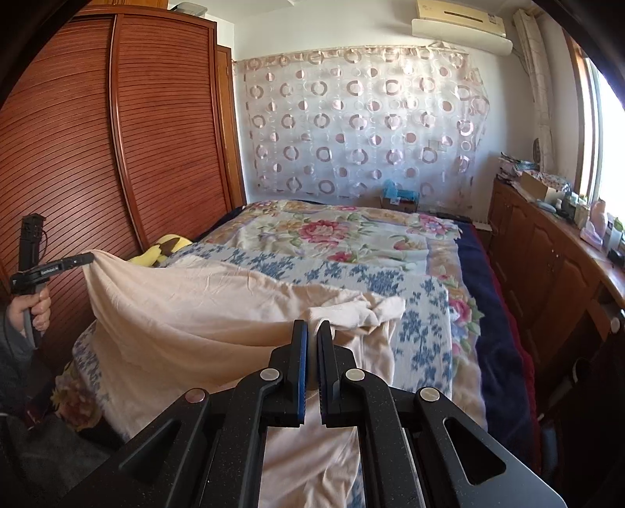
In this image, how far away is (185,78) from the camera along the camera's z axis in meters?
0.842

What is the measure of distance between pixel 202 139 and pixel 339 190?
1307 millimetres

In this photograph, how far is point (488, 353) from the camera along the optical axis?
53.6cm

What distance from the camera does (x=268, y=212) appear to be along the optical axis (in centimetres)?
145.1

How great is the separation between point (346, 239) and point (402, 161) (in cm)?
114.6

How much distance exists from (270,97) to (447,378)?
2.346m

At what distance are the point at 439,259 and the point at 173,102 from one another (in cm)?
145.0

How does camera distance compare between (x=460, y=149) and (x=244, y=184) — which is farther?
(x=244, y=184)

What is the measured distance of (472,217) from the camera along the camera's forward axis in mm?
1765

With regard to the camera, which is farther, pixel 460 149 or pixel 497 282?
pixel 460 149

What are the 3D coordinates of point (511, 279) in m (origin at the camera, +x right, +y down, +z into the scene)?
(1.395, 0.078, 1.260)

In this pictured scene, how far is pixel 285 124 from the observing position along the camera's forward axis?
1.912 m

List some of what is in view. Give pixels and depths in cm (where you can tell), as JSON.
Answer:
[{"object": "garment", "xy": [187, 313]}, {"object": "blue-flowered sheet", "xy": [391, 281], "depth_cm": 43.6}, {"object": "wooden wardrobe", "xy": [116, 156], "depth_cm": 66.3}]

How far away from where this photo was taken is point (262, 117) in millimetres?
1920

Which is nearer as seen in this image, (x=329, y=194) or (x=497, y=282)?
(x=497, y=282)

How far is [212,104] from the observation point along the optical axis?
1.089 meters

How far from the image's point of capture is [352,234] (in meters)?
1.198

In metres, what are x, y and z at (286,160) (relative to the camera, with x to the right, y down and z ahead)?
(-0.221, -1.002, 2.099)
